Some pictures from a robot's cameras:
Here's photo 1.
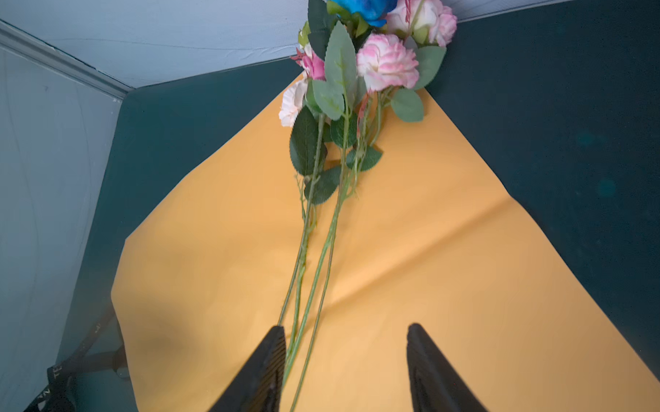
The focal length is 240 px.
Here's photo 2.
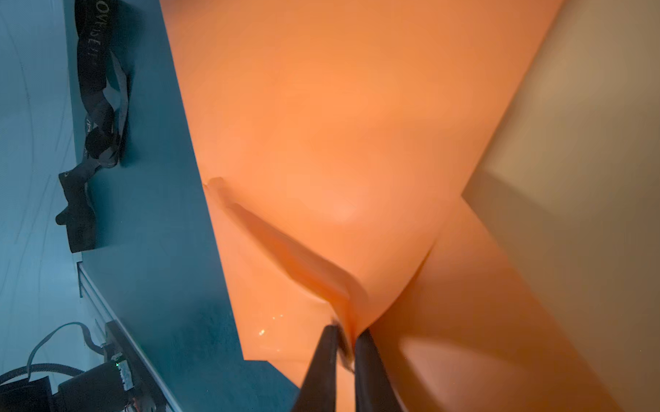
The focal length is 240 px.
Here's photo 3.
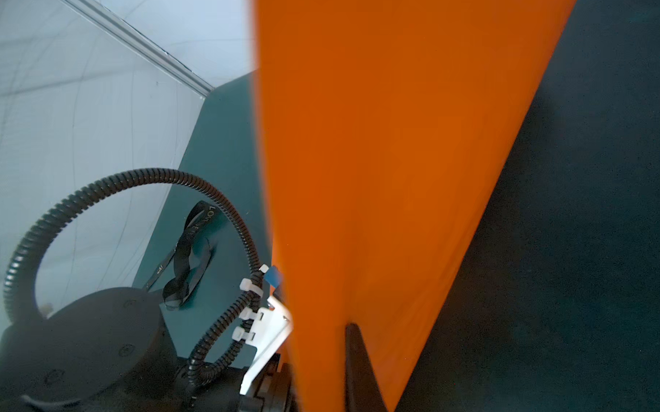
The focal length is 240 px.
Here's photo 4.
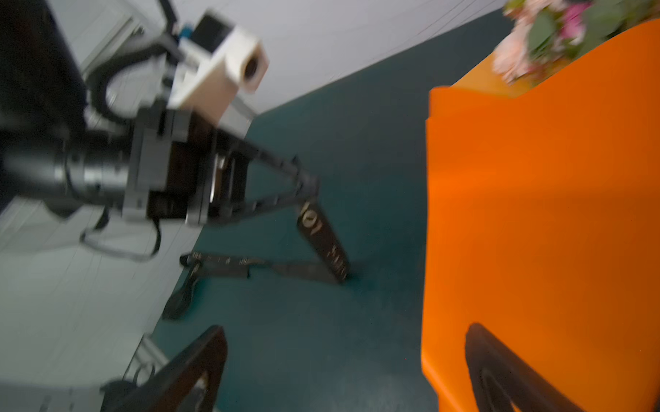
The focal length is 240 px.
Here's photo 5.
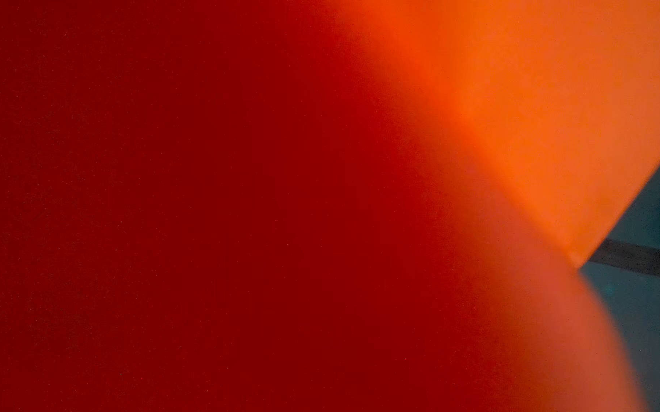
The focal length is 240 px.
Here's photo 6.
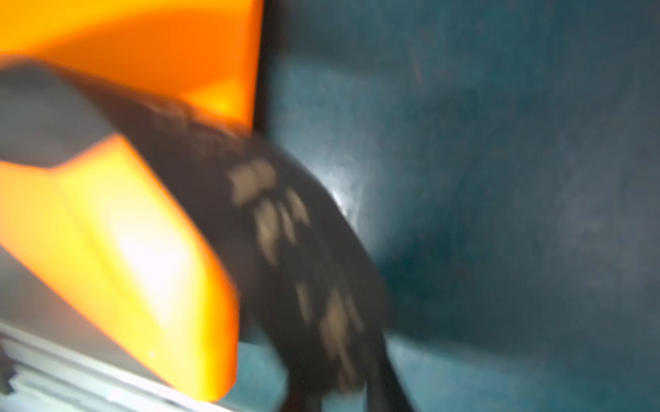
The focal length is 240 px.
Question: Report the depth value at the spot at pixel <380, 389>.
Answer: 2.6 in

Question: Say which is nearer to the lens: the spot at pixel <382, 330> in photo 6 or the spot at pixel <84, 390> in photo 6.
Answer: the spot at pixel <382, 330> in photo 6

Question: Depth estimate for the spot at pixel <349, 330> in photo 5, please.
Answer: 2.8 in

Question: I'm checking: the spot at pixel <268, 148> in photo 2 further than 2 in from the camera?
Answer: yes

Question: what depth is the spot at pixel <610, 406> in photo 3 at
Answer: 5.5 in

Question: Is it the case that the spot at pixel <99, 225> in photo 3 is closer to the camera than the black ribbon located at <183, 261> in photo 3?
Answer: no

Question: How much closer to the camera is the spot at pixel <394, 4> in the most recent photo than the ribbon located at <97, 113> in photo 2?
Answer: 9.6 in

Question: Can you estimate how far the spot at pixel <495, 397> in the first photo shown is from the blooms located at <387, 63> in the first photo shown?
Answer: 11.6 in

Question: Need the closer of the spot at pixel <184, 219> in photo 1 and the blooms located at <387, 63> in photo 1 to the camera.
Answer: the blooms located at <387, 63> in photo 1

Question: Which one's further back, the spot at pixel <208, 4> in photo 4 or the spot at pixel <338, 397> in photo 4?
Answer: the spot at pixel <208, 4> in photo 4

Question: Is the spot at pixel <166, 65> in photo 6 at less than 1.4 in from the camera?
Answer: no

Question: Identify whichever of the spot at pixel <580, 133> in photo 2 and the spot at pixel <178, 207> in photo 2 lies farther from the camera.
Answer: the spot at pixel <178, 207> in photo 2

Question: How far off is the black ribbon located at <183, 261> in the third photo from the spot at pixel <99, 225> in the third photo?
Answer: 11.2 in

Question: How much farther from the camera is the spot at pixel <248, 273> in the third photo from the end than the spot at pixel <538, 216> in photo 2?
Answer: 17.9 in

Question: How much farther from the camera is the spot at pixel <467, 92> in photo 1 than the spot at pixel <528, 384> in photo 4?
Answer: 7.7 in

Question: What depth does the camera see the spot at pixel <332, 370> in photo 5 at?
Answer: 2.6 in

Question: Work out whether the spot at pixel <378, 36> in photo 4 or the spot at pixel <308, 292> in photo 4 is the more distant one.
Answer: the spot at pixel <378, 36> in photo 4

